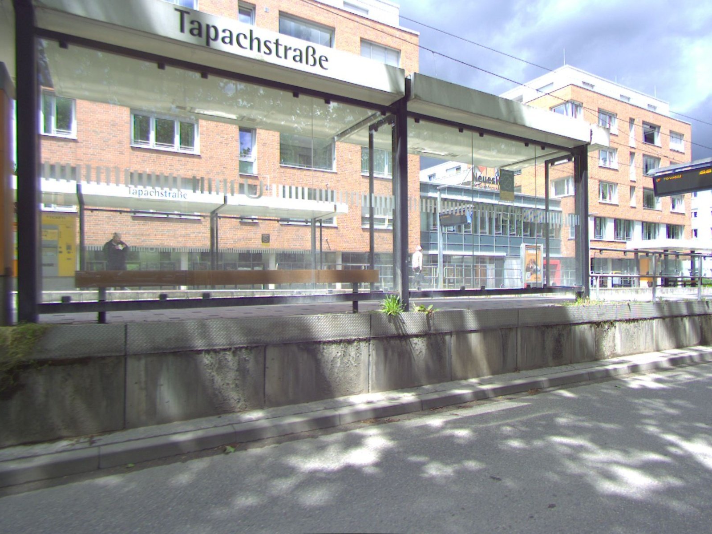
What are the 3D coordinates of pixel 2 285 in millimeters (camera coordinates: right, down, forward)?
(-2814, 144, 3486)

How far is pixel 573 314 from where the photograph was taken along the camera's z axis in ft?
22.0

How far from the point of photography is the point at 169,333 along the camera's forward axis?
3774 mm

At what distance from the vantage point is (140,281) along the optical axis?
12.7 feet

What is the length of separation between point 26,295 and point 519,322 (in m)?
5.56

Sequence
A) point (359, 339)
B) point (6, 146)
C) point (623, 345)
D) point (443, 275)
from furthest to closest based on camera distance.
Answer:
point (443, 275) → point (623, 345) → point (359, 339) → point (6, 146)

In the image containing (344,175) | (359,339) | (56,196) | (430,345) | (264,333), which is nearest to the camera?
(56,196)

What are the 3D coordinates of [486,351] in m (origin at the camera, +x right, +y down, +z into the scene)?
(1.72, 1.07, 5.76)

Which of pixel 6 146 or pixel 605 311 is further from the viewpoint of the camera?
pixel 605 311

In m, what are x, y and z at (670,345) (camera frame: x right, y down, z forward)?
(5.87, 1.40, 8.15)

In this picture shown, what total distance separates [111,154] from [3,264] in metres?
16.6

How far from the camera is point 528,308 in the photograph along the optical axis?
6202mm

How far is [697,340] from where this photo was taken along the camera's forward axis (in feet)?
28.6

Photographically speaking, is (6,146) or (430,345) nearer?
(6,146)

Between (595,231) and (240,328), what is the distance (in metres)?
38.1

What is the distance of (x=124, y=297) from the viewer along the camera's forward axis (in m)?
3.78

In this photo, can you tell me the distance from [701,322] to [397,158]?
25.8 ft

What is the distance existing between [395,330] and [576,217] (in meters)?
3.90

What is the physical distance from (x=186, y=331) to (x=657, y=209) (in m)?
46.2

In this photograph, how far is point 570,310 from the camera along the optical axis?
6648 mm

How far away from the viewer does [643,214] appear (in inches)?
1513

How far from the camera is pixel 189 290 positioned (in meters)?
4.01

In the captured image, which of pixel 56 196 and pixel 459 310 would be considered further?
pixel 459 310
